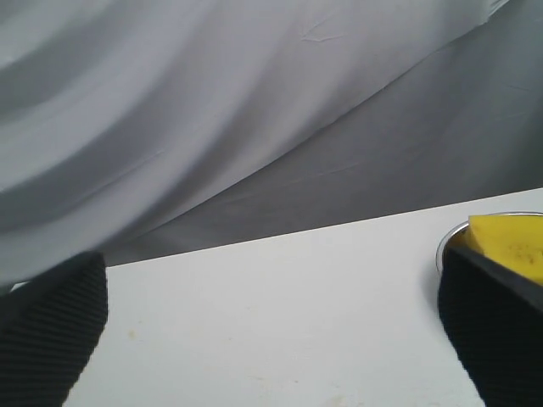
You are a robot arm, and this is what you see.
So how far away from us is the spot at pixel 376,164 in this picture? about 1.192 meters
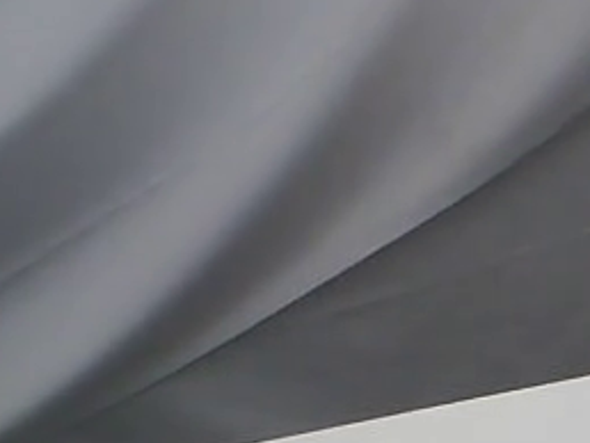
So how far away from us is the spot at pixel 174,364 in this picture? about 1.262 meters
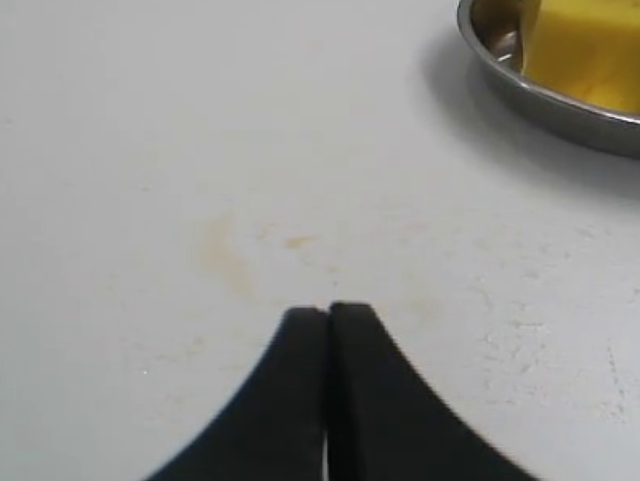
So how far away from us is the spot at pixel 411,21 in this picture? about 0.569 meters
